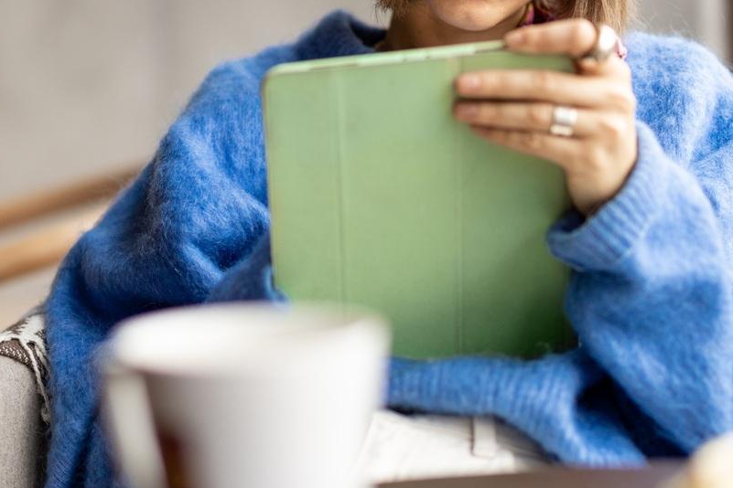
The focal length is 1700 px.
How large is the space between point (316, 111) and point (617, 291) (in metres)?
0.25

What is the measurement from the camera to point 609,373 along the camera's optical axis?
50.9 inches

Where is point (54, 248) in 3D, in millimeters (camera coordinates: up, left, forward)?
(-5, 375, 2026)

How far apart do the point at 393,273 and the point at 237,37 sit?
2.34 meters

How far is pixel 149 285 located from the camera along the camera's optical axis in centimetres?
150

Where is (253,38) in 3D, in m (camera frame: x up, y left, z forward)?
(0.43, 0.23, 3.51)

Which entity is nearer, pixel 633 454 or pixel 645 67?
pixel 633 454

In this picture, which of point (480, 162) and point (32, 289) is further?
point (32, 289)

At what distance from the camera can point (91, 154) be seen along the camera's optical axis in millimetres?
3558

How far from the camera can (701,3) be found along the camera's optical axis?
3.31 meters

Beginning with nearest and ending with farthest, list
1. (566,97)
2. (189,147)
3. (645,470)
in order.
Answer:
1. (645,470)
2. (566,97)
3. (189,147)

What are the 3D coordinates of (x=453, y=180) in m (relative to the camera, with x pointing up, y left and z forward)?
(0.04, -0.06, 1.16)

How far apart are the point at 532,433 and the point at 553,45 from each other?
327mm

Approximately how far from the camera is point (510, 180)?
46.1 inches

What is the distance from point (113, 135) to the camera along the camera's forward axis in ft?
11.7

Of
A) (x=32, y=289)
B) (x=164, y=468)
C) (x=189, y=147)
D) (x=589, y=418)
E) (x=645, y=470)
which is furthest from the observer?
(x=32, y=289)

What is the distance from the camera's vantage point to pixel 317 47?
1740mm

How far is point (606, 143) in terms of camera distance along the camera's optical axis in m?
1.13

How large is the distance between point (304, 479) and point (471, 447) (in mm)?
667

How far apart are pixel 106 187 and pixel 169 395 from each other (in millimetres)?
2098

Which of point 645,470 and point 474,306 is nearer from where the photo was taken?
point 645,470

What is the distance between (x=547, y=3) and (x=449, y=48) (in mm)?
647

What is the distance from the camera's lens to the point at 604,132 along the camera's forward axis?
113cm
